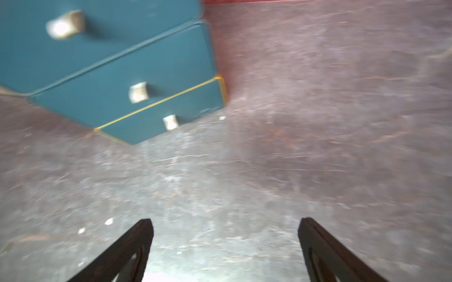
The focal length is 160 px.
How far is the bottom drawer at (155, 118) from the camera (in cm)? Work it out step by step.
True span ≈ 19.0 cm
Endpoints: (113, 137), (224, 90)
Span in the image = sqrt((224 - 113)^2 + (137 - 90)^2) = 121 px
Distance from the camera = focal length * true span / span in the image = 160 * 19.0 / 121 = 25.1 cm
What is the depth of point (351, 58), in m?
0.28
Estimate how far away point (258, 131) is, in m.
0.26
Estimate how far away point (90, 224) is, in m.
0.26
